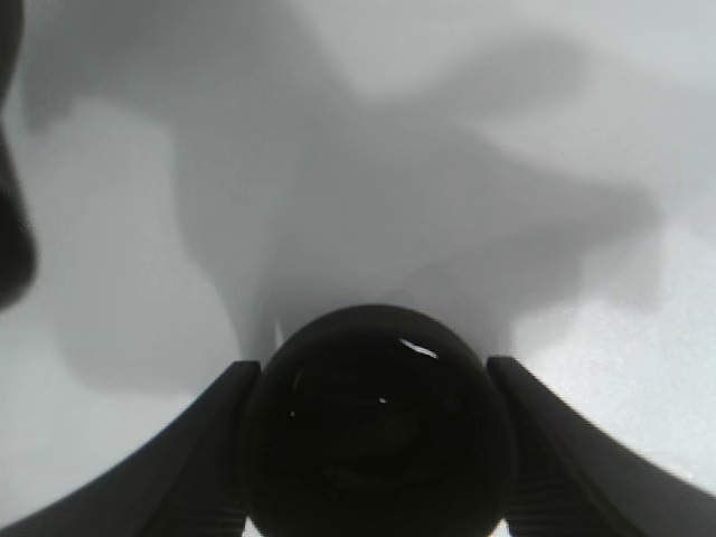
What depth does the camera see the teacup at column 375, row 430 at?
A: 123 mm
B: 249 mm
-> A
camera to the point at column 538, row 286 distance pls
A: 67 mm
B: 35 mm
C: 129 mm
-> C
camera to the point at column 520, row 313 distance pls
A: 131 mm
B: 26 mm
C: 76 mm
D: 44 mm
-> A
